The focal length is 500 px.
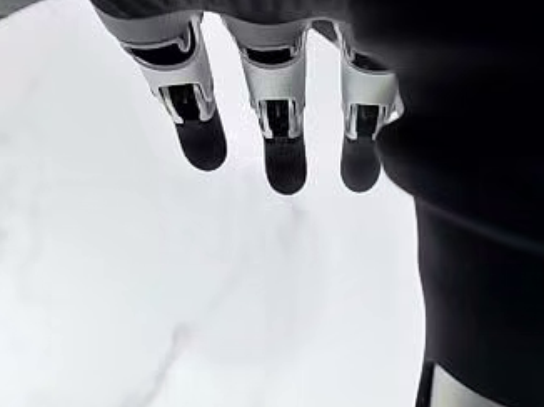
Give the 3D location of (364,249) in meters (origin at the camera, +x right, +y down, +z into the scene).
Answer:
(0.099, 0.050, 0.541)

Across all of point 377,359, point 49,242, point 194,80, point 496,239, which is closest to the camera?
point 496,239

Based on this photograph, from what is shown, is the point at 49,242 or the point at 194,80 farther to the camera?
the point at 49,242

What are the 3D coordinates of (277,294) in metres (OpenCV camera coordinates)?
(0.005, 0.081, 0.451)

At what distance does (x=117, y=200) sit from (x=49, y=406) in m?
0.133

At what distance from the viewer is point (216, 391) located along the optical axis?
393mm

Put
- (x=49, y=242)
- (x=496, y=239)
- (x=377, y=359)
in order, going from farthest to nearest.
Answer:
1. (x=377, y=359)
2. (x=49, y=242)
3. (x=496, y=239)

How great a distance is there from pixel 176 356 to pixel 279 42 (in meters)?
0.289

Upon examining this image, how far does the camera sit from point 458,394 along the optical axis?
0.067 metres

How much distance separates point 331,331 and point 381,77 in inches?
14.70

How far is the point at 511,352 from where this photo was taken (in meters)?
0.058

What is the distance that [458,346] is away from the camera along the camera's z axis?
6.5cm

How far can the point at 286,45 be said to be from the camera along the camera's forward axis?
0.492ft

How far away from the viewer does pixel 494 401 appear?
0.062 meters

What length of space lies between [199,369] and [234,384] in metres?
0.035

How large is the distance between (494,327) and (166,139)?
0.367 m

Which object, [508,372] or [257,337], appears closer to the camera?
[508,372]

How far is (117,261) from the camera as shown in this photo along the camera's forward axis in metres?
0.364

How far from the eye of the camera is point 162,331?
375mm

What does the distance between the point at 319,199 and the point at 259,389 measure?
19.0cm

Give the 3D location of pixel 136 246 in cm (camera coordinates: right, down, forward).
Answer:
(-9.0, 3.1, 37.5)

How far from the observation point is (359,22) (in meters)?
0.064
